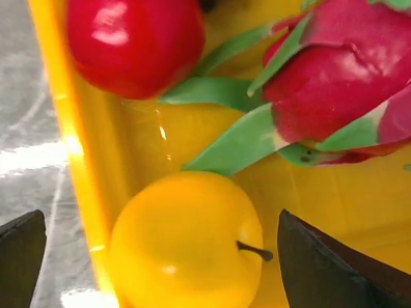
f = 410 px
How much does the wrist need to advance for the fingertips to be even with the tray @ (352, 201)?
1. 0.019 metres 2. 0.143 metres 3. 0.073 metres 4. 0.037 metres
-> 3.
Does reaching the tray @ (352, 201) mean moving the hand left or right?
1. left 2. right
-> 2.
